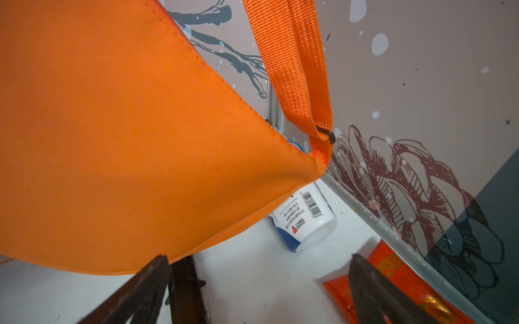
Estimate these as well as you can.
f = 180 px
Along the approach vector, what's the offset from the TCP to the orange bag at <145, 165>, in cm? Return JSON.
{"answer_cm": 3.0}
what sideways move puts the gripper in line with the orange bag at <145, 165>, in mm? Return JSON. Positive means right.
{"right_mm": -67}
